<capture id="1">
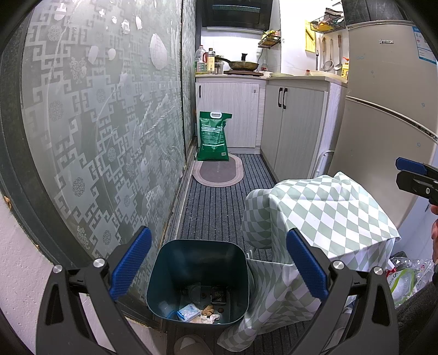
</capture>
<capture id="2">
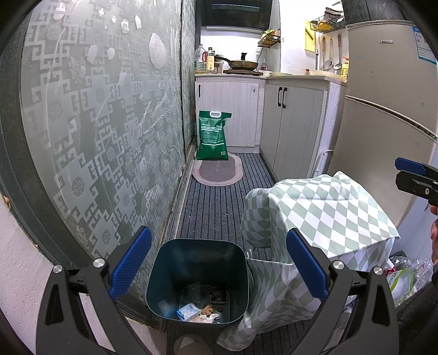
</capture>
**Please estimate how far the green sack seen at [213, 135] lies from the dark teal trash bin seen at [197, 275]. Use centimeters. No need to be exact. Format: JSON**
{"result_cm": 110}

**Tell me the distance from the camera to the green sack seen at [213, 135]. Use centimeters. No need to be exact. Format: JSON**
{"result_cm": 135}

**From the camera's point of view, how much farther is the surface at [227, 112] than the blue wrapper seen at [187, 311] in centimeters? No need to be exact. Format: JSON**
{"result_cm": 91}

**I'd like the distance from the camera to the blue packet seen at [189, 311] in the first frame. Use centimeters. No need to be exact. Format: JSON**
{"result_cm": 44}

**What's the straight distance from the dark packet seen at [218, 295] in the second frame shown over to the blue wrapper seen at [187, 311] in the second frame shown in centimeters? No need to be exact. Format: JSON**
{"result_cm": 13}

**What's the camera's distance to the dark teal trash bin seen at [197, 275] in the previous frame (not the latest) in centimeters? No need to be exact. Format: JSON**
{"result_cm": 51}

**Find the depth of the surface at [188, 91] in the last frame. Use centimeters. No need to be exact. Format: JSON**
{"result_cm": 125}

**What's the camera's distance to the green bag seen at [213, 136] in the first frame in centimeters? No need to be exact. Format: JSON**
{"result_cm": 136}

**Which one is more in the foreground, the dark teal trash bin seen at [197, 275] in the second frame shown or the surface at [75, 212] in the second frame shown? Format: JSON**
{"result": "surface at [75, 212] in the second frame shown"}

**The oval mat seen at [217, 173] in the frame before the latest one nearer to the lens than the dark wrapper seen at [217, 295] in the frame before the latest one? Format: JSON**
{"result": false}

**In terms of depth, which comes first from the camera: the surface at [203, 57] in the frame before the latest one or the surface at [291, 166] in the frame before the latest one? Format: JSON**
{"result": "surface at [291, 166] in the frame before the latest one"}

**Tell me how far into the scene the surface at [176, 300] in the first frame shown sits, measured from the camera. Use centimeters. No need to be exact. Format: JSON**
{"result_cm": 46}

